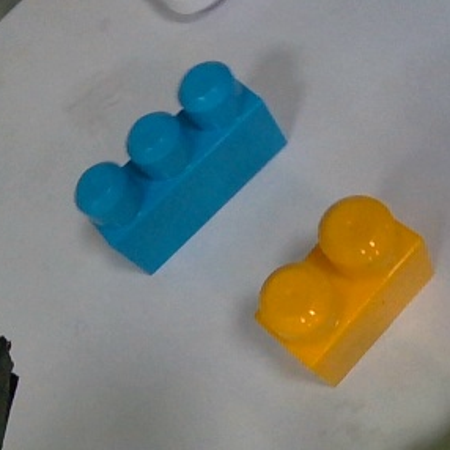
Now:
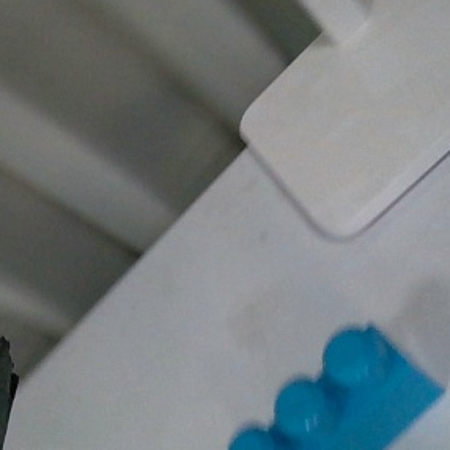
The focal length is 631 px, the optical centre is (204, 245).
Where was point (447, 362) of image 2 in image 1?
[290, 117]
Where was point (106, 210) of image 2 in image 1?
out of view
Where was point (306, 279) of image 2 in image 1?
[150, 59]
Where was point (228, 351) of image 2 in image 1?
[65, 134]
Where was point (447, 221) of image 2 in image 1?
out of view
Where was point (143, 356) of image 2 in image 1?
out of view
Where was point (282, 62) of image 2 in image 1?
out of view
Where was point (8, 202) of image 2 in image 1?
out of view
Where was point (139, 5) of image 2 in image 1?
out of view
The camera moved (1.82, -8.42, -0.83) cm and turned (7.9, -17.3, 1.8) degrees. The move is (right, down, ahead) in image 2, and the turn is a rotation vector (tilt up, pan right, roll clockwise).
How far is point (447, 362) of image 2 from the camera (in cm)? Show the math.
Same point in image 1: (290, 117)
Lens distortion: small
Without the rotation = (290, 117) rotated by (-7.9, 17.3, -1.8) degrees = (492, 193)
Parallax in y = 193 - 362 = -169 px
Pixels from centre = 193 - 245 = -52 px
Depth = (focal length · move down - pixels from centre · move ahead) / parallax = (631 · (-8.42) - (-52) · (-0.83)) / (-169) = (-5313.02 - 43.16) / (-169) = -5356.18 / (-169) = 31.7 cm
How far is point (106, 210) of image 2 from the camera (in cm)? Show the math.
Same point in image 1: out of view, so can't triangulate
Estimated depth ≈ 57.0 cm
